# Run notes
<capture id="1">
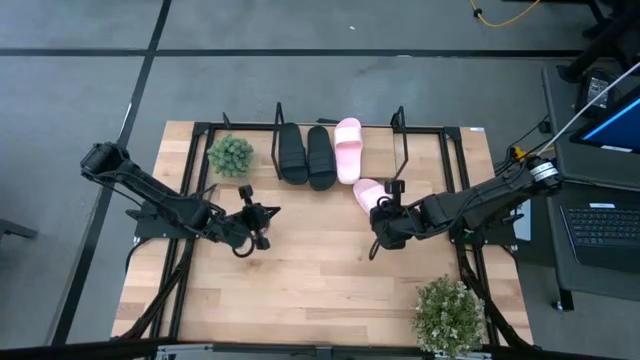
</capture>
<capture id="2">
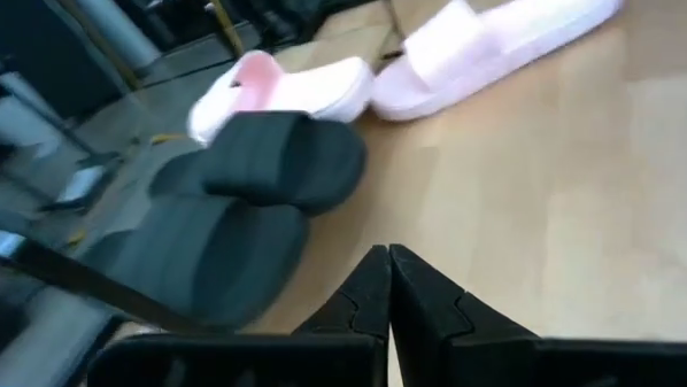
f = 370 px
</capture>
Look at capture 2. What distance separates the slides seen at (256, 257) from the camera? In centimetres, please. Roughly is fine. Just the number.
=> 25
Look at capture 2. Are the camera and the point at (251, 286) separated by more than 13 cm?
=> yep
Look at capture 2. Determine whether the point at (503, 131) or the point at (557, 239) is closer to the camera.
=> point at (557, 239)
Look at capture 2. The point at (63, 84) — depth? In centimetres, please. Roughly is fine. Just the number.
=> 396
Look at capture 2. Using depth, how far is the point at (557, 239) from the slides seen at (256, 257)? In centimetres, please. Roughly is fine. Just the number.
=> 20
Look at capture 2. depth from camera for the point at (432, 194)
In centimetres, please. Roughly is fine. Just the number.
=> 32
